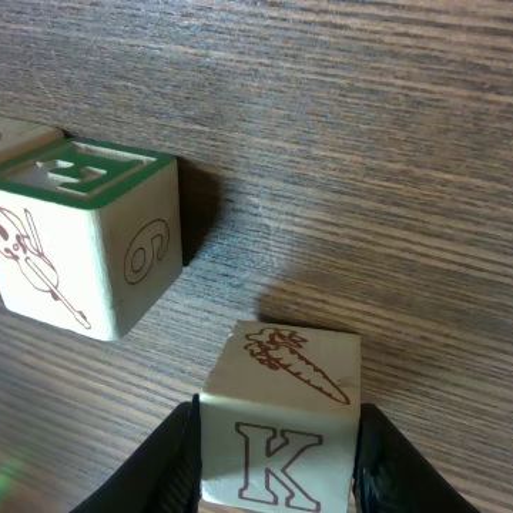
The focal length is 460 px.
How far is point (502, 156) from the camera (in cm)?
7.9
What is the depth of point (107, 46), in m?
0.093
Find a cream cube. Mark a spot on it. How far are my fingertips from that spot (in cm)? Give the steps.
Where the fingertips would meet: at (278, 425), depth ≈ 9.5 cm
Cream cube: at (281, 386), depth ≈ 8.9 cm
Forward = object depth - fingertip depth = 8.9 - 9.5 = -0.6 cm
Right of the fingertips ≈ 0.1 cm
Down from the fingertips ≈ -1.0 cm
Distance = √(forward² + right² + down²) = √((-0.6)² + 0.1² + (-1.0)²) = 1.2 cm
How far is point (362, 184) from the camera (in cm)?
9.0
